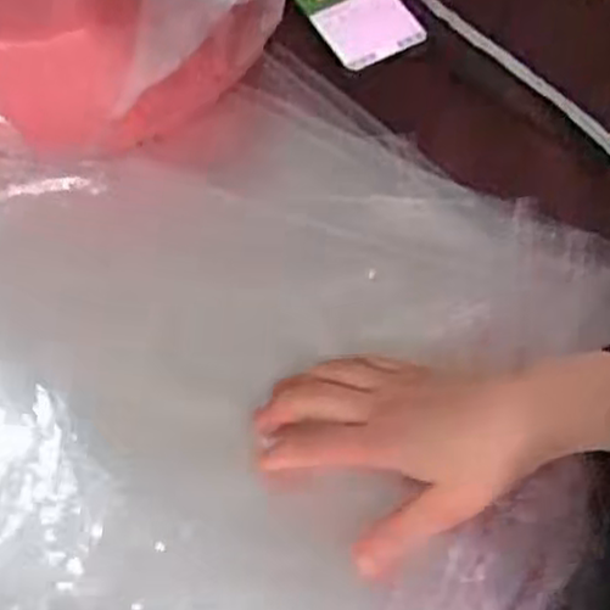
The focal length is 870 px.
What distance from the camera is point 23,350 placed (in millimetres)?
537

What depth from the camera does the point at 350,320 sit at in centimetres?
55.0

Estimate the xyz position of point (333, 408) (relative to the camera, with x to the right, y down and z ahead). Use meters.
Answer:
(0.016, 0.059, 0.493)

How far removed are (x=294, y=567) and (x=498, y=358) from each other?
0.17 metres

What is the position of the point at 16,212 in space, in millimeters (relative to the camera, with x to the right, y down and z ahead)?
(-188, -60, 581)

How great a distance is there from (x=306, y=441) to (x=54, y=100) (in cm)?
29.0

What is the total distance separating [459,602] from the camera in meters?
0.46

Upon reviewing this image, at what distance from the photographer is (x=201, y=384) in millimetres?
535

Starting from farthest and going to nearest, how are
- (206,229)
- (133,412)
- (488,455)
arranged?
1. (206,229)
2. (133,412)
3. (488,455)

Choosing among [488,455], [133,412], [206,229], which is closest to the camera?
[488,455]

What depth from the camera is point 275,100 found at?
2.234 feet

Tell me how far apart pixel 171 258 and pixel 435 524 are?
0.801ft

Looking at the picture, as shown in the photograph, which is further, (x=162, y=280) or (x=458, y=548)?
(x=162, y=280)

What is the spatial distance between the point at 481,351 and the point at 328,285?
10.7 centimetres

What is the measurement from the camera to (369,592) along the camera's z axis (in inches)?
18.04

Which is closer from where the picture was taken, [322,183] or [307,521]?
[307,521]

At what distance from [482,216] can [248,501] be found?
250mm

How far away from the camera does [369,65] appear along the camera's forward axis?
0.69m

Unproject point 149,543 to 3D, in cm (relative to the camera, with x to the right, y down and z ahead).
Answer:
(-8.5, 13.1, 48.1)

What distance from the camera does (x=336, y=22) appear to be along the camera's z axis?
0.72 metres

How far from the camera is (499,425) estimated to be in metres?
0.45

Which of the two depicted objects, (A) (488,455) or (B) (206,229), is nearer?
(A) (488,455)

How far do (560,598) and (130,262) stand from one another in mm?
331
